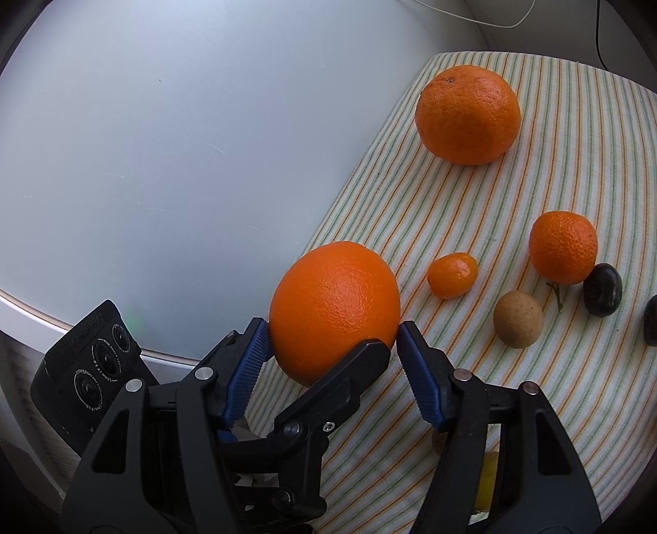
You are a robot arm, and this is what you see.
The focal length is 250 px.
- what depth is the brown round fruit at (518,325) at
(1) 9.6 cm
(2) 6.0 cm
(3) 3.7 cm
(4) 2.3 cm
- (1)
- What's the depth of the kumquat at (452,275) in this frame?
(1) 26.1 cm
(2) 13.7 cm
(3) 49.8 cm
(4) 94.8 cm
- (2)
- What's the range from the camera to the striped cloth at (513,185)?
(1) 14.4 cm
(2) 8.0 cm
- (1)
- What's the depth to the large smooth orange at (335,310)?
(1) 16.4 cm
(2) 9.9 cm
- (2)
